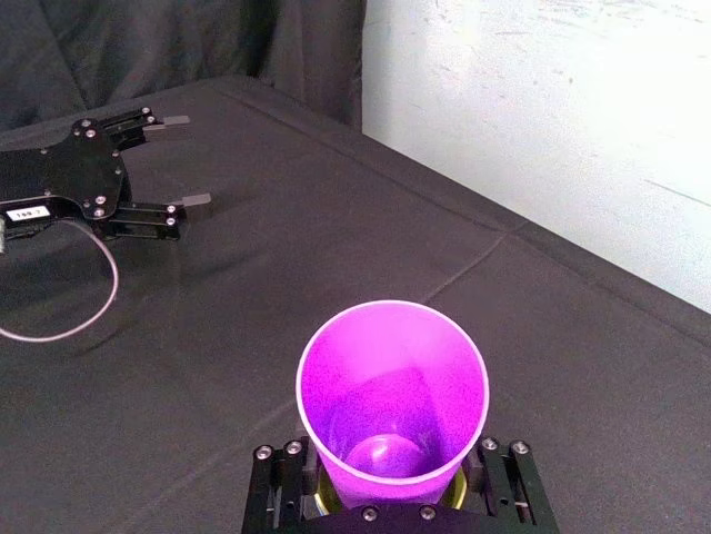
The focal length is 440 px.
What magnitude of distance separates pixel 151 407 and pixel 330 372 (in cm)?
19.4

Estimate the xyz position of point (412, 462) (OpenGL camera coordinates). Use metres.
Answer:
(0.023, -0.081, -0.189)

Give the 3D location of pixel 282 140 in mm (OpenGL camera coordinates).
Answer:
(-102, 176, -577)

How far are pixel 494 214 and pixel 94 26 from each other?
23.40 inches

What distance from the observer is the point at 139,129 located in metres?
0.32

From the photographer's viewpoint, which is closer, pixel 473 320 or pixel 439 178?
pixel 473 320

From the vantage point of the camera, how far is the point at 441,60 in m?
0.76

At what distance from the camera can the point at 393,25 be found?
81.0 centimetres

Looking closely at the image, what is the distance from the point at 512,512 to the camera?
0.14 metres

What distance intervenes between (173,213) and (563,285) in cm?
32.0

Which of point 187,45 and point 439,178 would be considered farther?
point 187,45

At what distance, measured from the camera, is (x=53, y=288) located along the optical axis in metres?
0.38

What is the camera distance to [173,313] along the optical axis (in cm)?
36.0

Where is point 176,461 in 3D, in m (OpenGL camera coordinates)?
(-0.115, -0.117, -0.272)

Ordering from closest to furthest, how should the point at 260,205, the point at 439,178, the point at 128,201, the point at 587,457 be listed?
the point at 587,457, the point at 128,201, the point at 260,205, the point at 439,178

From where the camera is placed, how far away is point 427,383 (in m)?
0.17

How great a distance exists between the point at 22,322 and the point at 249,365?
0.646 ft

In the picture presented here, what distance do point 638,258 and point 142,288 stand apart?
668mm

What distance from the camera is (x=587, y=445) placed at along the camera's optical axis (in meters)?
0.28

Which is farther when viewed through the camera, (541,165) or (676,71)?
(541,165)

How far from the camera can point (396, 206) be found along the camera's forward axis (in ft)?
1.54

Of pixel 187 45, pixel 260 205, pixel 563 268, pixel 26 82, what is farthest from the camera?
pixel 187 45

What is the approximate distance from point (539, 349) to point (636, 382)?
0.07 meters
